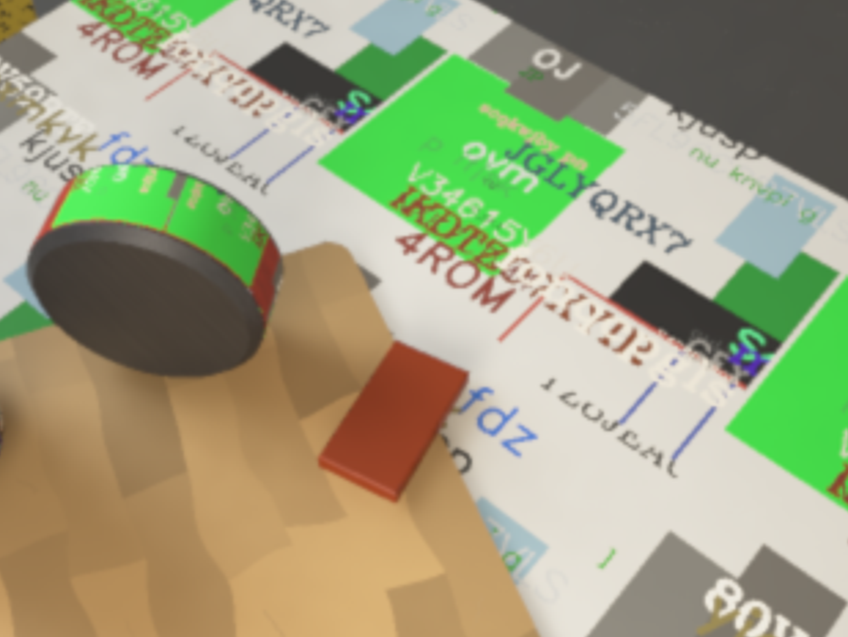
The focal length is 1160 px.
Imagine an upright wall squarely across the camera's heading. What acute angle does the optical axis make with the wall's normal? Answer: approximately 54 degrees
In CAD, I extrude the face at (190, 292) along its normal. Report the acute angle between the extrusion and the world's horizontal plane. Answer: approximately 0 degrees
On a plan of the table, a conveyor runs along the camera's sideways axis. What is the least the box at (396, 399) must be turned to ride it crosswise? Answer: approximately 26 degrees
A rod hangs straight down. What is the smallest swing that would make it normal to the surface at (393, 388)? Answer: approximately 0 degrees
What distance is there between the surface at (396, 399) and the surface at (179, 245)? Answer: approximately 4 in
